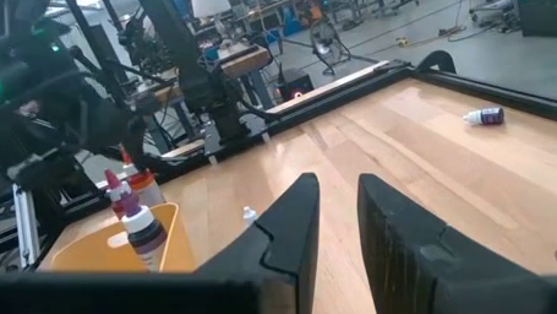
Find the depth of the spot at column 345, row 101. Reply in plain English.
The range from the camera to the spot at column 345, row 101 is 779 mm.

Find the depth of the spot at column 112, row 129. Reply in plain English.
The range from the camera to the spot at column 112, row 129 is 457 mm.

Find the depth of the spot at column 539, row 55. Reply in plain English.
The range from the camera to the spot at column 539, row 55 is 2799 mm.

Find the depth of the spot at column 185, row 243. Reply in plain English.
The range from the camera to the spot at column 185, row 243 is 427 mm.

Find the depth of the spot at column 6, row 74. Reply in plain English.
The range from the camera to the spot at column 6, row 74 is 389 mm.

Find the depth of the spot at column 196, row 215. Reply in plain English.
The range from the camera to the spot at column 196, row 215 is 594 mm.

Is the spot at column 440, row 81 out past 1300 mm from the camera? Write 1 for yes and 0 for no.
0

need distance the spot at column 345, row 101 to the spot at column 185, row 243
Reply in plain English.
Going straight from the spot at column 345, row 101 to the spot at column 185, row 243 covers 466 mm.

